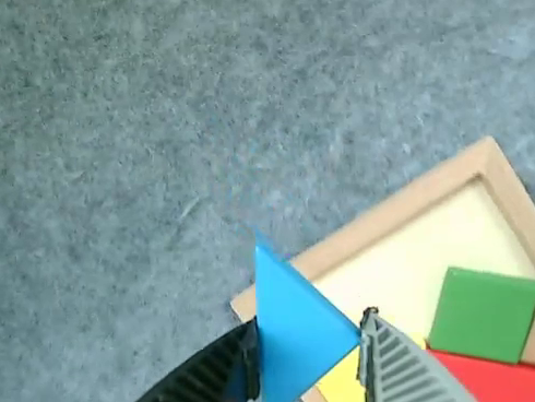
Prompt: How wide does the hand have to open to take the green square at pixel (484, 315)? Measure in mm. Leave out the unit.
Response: 37

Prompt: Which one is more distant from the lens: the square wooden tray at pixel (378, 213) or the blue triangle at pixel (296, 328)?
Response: square wooden tray

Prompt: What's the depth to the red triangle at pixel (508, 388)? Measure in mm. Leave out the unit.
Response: 202

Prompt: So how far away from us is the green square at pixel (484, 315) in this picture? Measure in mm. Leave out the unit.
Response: 195

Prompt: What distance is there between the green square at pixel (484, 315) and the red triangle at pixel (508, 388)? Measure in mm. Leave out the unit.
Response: 34

